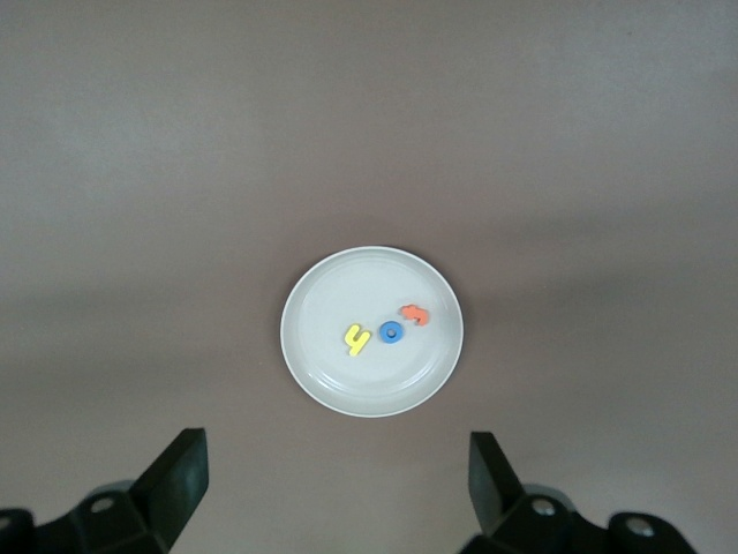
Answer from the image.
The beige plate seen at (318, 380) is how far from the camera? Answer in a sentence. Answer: The image puts the beige plate seen at (318, 380) at a depth of 0.511 m.
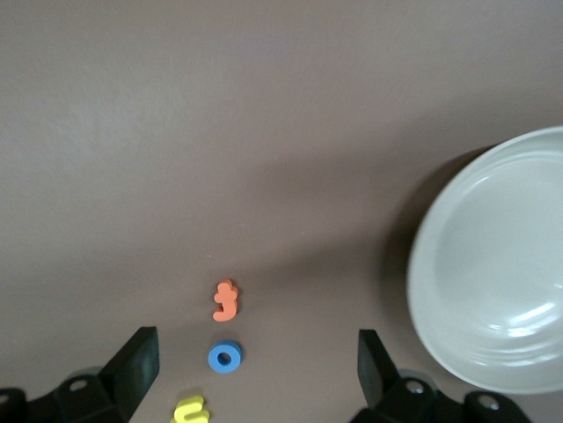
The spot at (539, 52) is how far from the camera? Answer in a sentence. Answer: The image puts the spot at (539, 52) at a depth of 0.229 m.
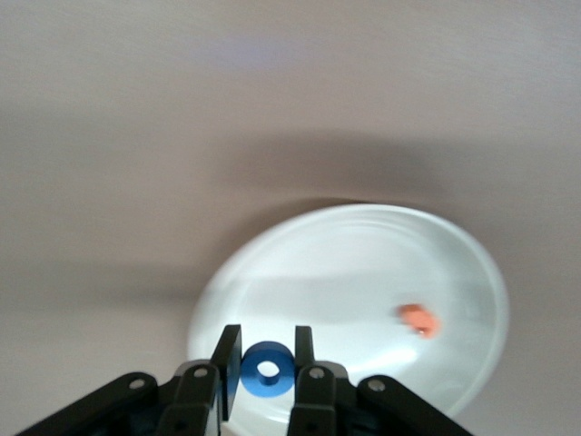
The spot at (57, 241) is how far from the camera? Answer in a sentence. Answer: The image puts the spot at (57, 241) at a depth of 0.203 m.
